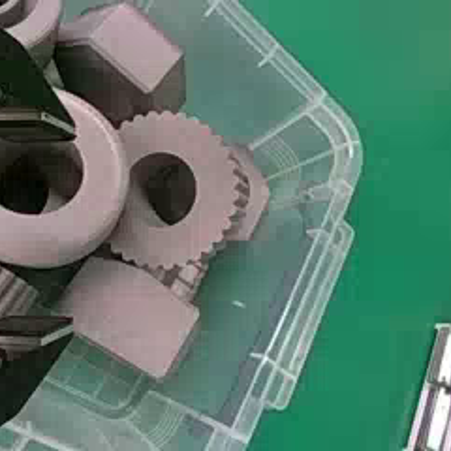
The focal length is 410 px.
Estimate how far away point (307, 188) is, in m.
0.33
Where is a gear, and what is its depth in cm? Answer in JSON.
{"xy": [186, 145], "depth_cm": 26.3}
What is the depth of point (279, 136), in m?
0.34
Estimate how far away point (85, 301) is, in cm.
24.7
